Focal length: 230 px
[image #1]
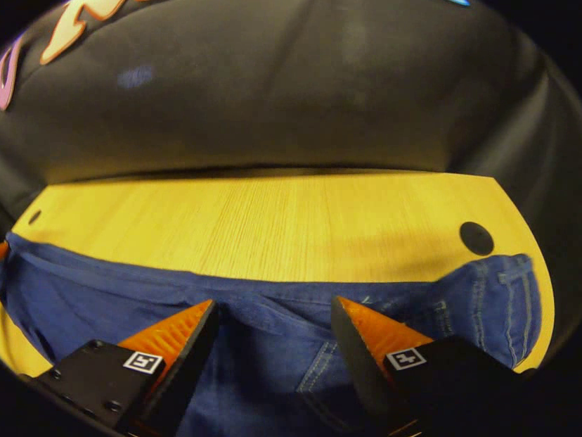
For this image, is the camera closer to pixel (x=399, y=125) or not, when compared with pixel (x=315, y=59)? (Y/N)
N.
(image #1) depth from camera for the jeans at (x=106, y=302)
Approx. 165 mm.
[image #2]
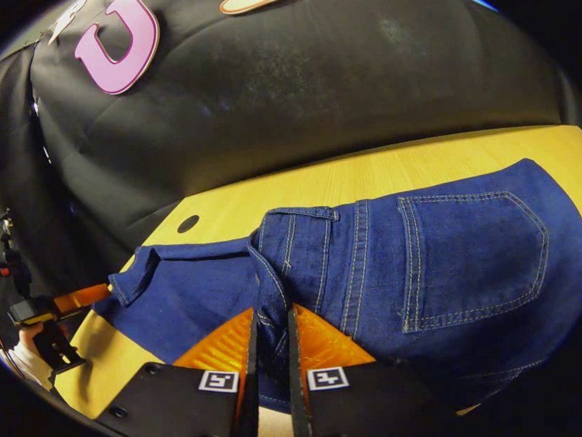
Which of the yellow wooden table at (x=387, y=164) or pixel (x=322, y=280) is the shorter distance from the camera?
Pixel (x=322, y=280).
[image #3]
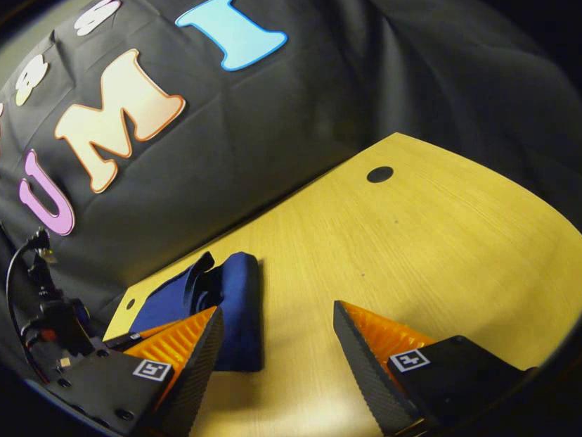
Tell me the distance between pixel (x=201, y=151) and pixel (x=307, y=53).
Approx. 304 mm.
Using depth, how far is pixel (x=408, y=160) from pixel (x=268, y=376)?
Approx. 487 mm.
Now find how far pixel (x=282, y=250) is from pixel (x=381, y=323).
Approx. 300 mm.
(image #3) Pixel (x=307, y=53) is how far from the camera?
Approx. 314 mm.
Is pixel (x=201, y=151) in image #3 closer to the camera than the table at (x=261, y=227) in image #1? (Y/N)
N.
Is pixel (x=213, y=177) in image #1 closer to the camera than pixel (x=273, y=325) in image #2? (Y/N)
N.
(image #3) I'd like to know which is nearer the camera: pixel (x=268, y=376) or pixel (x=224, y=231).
Pixel (x=268, y=376).
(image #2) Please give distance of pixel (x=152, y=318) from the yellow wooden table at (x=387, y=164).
Approx. 346 mm.
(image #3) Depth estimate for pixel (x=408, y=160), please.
Approx. 408 mm.
